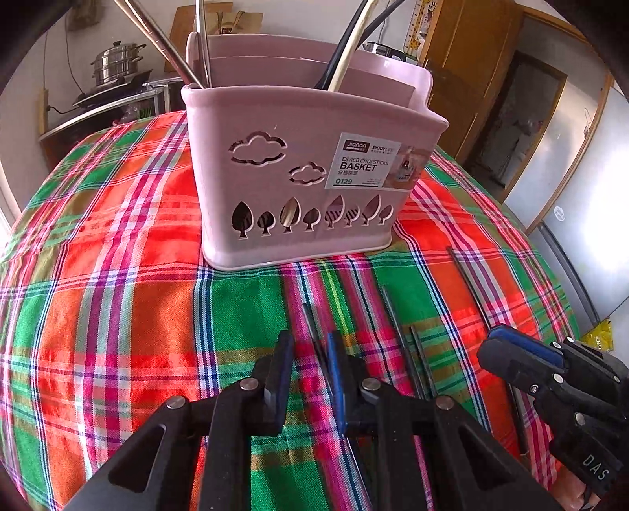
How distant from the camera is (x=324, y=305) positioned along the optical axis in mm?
144

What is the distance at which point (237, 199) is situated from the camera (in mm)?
116

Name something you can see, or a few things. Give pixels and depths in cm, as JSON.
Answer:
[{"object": "pale pink basket", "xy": [299, 173], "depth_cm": 11.4}]

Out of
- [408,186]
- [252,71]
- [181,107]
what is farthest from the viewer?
[181,107]

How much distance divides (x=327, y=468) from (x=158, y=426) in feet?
0.27

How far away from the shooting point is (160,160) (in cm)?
21.4

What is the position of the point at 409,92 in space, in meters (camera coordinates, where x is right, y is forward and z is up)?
(0.069, 0.124, 0.129)

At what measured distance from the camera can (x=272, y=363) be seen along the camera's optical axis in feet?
0.30

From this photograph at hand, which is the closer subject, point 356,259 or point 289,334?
point 289,334

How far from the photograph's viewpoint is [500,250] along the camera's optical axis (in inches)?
8.78

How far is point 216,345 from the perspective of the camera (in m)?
0.12

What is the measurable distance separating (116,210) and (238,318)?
0.16 meters

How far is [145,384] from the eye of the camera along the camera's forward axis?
95mm

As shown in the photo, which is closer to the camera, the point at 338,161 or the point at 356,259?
the point at 338,161

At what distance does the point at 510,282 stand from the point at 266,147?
26.3 cm

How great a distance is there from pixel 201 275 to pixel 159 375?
0.07 metres

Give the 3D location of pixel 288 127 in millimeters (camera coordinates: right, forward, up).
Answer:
(-10, 91, 64)

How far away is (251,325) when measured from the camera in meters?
0.13
